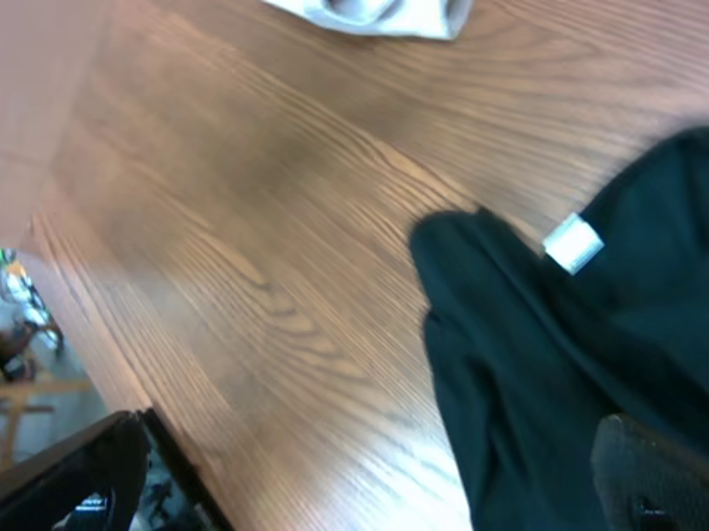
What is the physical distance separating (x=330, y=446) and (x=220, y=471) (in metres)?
0.136

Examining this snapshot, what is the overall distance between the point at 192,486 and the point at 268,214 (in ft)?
0.890

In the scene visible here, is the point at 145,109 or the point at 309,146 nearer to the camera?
the point at 309,146

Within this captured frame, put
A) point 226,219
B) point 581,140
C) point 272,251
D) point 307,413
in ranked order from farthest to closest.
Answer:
point 226,219
point 272,251
point 307,413
point 581,140

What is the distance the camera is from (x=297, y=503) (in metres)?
0.405

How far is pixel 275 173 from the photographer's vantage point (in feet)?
1.477

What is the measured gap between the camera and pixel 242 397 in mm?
449

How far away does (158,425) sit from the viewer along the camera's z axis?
509mm

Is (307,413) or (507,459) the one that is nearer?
(507,459)

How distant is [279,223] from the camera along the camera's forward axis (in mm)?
442

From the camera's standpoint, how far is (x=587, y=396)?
281 mm

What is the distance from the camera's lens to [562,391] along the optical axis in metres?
0.290

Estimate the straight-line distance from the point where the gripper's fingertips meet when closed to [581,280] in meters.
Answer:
0.235

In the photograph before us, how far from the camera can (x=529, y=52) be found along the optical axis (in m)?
0.328

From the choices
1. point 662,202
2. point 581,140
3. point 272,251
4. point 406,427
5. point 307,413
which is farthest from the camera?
point 272,251

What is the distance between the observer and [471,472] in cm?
31.8

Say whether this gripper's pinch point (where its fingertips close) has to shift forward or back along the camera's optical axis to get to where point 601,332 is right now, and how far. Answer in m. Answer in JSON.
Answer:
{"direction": "forward", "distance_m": 0.180}

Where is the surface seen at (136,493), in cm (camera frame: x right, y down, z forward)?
(-4.3, 4.5, 9.5)

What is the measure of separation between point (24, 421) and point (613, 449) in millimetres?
2451

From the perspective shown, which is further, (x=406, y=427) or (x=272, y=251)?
(x=272, y=251)

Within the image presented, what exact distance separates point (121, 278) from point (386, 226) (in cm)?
36.2

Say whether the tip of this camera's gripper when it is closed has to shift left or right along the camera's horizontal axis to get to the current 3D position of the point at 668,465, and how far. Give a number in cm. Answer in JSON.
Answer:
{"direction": "right", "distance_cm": 4.5}

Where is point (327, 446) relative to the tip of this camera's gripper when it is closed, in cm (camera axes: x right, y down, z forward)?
(-2.5, 11.4, 29.8)

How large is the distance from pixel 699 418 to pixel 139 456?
0.273 meters

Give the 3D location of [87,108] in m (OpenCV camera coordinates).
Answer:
(-0.360, -0.213, 0.654)

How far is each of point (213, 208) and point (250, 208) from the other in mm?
54

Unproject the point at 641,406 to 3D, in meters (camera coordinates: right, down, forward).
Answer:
(0.154, 0.076, 0.250)
